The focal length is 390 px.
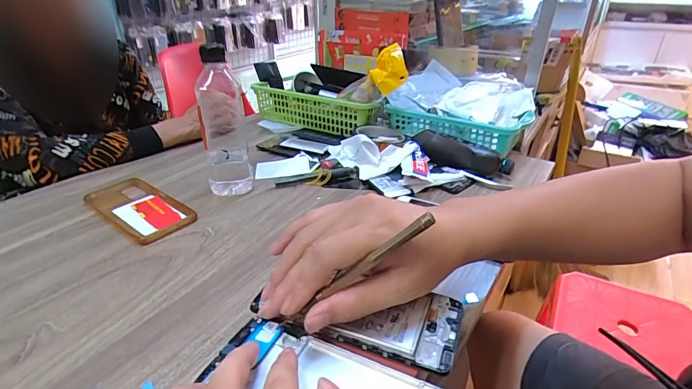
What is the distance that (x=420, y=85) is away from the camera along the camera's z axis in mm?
733

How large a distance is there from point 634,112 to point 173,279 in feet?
6.673

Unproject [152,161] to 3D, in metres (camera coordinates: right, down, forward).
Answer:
(-0.314, -0.054, 0.639)

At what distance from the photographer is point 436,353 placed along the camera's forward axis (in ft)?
0.890

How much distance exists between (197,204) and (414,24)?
547 mm

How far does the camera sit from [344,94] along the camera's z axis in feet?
2.226

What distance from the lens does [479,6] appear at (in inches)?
43.02

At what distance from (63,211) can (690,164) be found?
0.689 m

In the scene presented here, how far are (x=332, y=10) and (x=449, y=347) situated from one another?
788 mm

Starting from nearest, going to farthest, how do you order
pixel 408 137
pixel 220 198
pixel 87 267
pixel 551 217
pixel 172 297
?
pixel 551 217, pixel 172 297, pixel 87 267, pixel 220 198, pixel 408 137

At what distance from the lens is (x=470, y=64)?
72.9 centimetres

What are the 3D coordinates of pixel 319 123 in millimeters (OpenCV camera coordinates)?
(-50, -134, 736)

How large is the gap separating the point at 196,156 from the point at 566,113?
105.8 centimetres

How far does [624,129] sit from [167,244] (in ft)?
6.235

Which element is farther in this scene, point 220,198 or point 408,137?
point 408,137

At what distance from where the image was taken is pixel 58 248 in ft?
1.460

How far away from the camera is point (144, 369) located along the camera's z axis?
308 millimetres

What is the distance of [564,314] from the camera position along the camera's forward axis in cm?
77.6

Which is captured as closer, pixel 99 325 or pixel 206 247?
pixel 99 325

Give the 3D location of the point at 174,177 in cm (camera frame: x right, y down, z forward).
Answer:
(-26.1, -2.6, 59.7)

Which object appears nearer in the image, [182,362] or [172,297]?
[182,362]

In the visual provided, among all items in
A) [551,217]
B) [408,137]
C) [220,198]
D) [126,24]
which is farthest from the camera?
[126,24]

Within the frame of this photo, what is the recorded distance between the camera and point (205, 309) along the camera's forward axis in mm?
362
